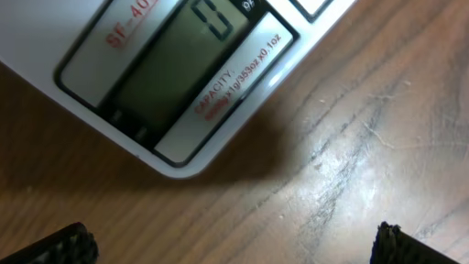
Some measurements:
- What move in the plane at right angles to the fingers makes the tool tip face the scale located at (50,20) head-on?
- 59 mm to the left and 65 mm up, then it's aligned.
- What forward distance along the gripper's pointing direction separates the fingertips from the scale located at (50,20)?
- Looks like 31 mm.
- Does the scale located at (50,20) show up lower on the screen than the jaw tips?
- No.
